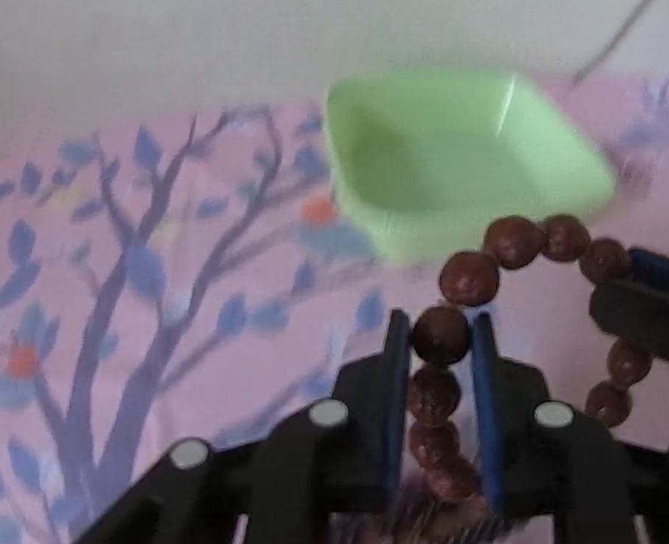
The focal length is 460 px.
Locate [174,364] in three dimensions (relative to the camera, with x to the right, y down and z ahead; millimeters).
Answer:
(-92, 53, 244)

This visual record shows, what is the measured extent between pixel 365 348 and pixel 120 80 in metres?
0.298

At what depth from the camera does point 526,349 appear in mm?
238

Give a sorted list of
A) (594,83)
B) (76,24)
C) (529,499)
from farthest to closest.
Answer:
1. (594,83)
2. (76,24)
3. (529,499)

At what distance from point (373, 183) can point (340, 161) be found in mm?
54

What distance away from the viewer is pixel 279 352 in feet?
0.816

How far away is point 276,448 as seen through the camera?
78 millimetres

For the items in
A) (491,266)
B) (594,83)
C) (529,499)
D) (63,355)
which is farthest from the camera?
(594,83)

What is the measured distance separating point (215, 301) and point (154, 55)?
0.213 m

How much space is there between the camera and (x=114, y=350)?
9.85 inches

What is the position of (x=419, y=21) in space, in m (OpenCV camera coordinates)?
(0.065, -0.211, 0.339)

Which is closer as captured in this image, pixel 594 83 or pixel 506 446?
pixel 506 446

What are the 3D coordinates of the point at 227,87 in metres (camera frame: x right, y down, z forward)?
(-0.098, -0.154, 0.365)

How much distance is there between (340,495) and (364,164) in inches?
11.62

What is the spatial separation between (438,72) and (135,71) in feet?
0.843

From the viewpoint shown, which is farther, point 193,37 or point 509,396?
point 193,37

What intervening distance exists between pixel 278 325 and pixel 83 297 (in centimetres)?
14.0

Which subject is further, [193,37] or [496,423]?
[193,37]

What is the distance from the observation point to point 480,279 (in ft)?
0.389

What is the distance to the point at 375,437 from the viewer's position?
0.081 metres

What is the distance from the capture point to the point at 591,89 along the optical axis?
40.2cm

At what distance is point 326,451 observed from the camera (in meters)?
0.079

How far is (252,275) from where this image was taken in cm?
28.3
